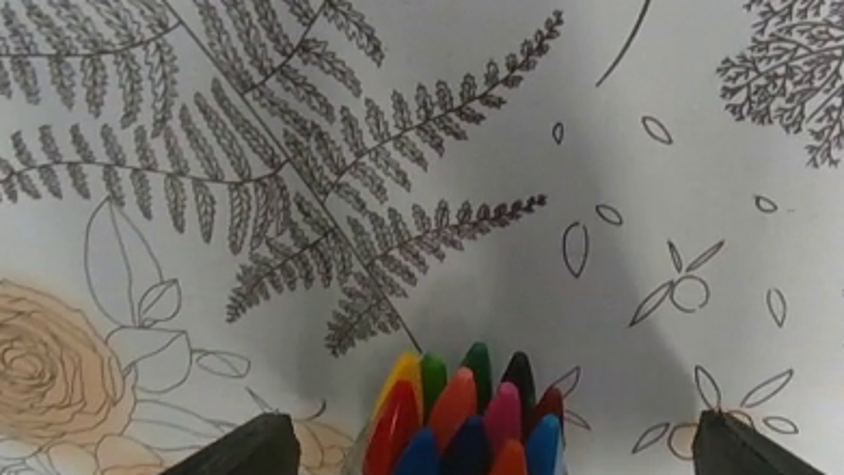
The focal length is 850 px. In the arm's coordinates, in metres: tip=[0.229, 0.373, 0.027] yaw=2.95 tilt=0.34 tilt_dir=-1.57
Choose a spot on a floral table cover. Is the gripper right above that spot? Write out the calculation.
Floral table cover: at (771, 109)
Spot straight below the gripper: (493, 431)
Offset right in the picture ≈ 0.041 m
Offset up in the picture ≈ 0.056 m
Picture right, in the arm's axes = (cos(yaw), sin(yaw)) = (cos(2.95), sin(2.95)) = (-0.982, 0.190)
Picture up, in the arm's axes = (-sin(yaw), cos(yaw)) = (-0.190, -0.982)
Move = offset right × picture right + offset up × picture up = 0.041 × (-0.982, 0.190) + 0.056 × (-0.190, -0.982) = (-0.051, -0.047) m
New position = tip + move = (0.229, 0.373) + (-0.051, -0.047) = (0.178, 0.326) m
Distance to move = √((-0.051)² + (-0.047)²) = 0.069 m
Lined up (within 0.02 m)? 0.069 ≥ 0.02, so no
